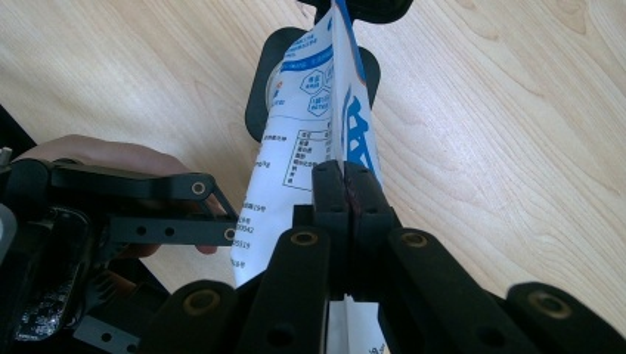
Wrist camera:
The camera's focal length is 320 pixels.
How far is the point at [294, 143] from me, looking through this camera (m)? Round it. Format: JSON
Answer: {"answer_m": 0.14}
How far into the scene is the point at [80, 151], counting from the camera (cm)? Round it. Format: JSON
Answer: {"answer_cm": 15}
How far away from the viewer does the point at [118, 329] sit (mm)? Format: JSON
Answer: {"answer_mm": 123}
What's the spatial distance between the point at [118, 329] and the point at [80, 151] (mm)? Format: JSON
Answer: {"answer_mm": 87}
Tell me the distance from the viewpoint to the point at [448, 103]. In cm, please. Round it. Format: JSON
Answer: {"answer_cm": 28}
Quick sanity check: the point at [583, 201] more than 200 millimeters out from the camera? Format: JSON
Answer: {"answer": true}
